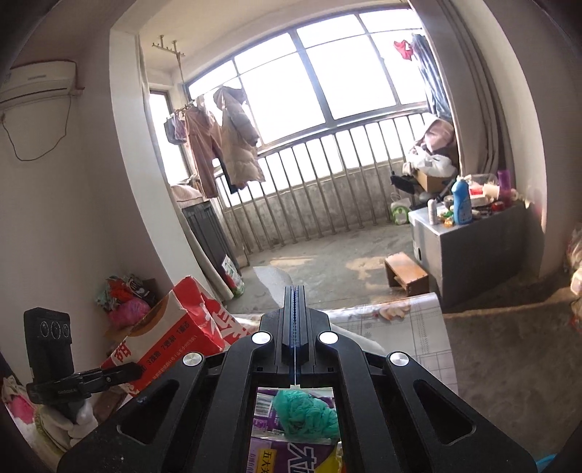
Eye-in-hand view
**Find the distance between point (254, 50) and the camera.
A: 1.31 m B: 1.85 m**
B

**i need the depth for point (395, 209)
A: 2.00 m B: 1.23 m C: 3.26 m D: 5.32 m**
A

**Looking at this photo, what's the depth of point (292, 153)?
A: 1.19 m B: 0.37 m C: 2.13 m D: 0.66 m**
C

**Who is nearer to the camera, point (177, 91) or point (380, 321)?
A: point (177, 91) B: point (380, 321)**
B

